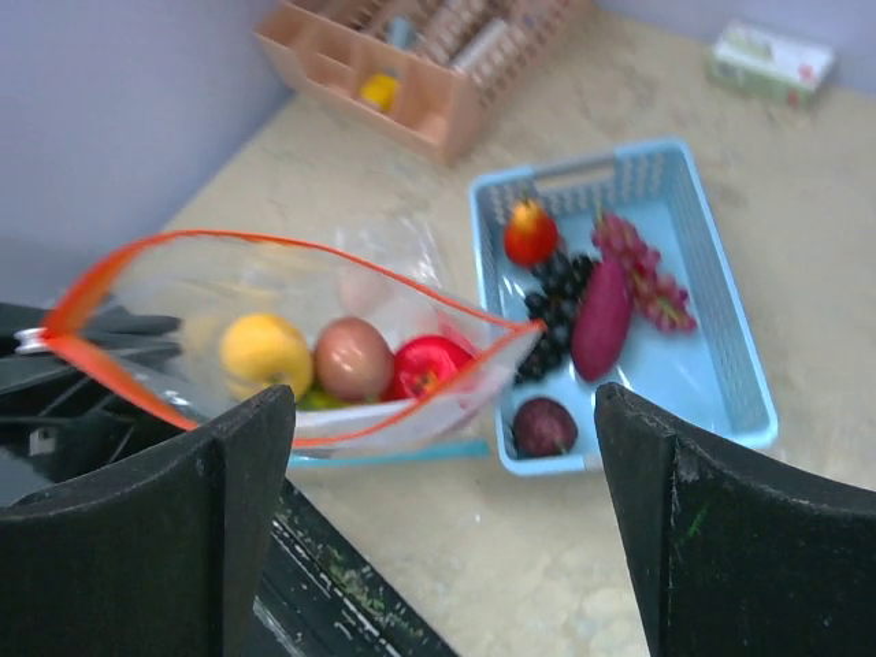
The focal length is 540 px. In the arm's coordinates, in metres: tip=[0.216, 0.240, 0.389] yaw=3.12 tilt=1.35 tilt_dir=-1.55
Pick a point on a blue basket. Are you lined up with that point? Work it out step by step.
Blue basket: at (704, 375)
Spot straight below the gripper: (538, 532)
Gap right in the picture ≈ 0.163 m
Gap up in the picture ≈ 0.132 m
Picture right, in the arm's axes = (cos(yaw), sin(yaw)) = (cos(3.12), sin(3.12)) = (-1.000, 0.022)
Picture up, in the arm's axes = (-sin(yaw), cos(yaw)) = (-0.022, -1.000)
Move = gap right * picture right + gap up * picture up = 0.163 * (-1.000, 0.022) + 0.132 * (-0.022, -1.000) = (-0.166, -0.128) m
Target = tip + move = (0.216, 0.240) + (-0.166, -0.128) = (0.050, 0.112) m
Length of the move = sqrt((-0.166)^2 + (-0.128)^2) = 0.210 m
Lined up (within 0.02 m)? 0.210 >= 0.02, so no
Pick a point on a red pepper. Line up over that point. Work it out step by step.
Red pepper: at (430, 359)
Spot straight below the gripper: (538, 532)
Gap right in the picture ≈ -0.061 m
Gap up in the picture ≈ 0.110 m
Picture right, in the arm's axes = (cos(yaw), sin(yaw)) = (cos(3.12), sin(3.12)) = (-1.000, 0.022)
Picture up, in the arm's axes = (-sin(yaw), cos(yaw)) = (-0.022, -1.000)
Move = gap right * picture right + gap up * picture up = -0.061 * (-1.000, 0.022) + 0.110 * (-0.022, -1.000) = (0.059, -0.111) m
Target = tip + move = (0.216, 0.240) + (0.059, -0.111) = (0.275, 0.129) m
Length of the move = sqrt(0.059^2 + (-0.111)^2) = 0.126 m
Lined up to begin with (within 0.02 m)? 0.126 >= 0.02, so no
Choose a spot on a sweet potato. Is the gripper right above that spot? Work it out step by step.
Sweet potato: at (600, 329)
Spot straight below the gripper: (538, 532)
Gap right in the picture ≈ 0.072 m
Gap up in the picture ≈ 0.166 m
Picture right, in the arm's axes = (cos(yaw), sin(yaw)) = (cos(3.12), sin(3.12)) = (-1.000, 0.022)
Picture up, in the arm's axes = (-sin(yaw), cos(yaw)) = (-0.022, -1.000)
Move = gap right * picture right + gap up * picture up = 0.072 * (-1.000, 0.022) + 0.166 * (-0.022, -1.000) = (-0.076, -0.164) m
Target = tip + move = (0.216, 0.240) + (-0.076, -0.164) = (0.140, 0.076) m
Length of the move = sqrt((-0.076)^2 + (-0.164)^2) = 0.181 m
Lined up (within 0.02 m)? 0.181 >= 0.02, so no
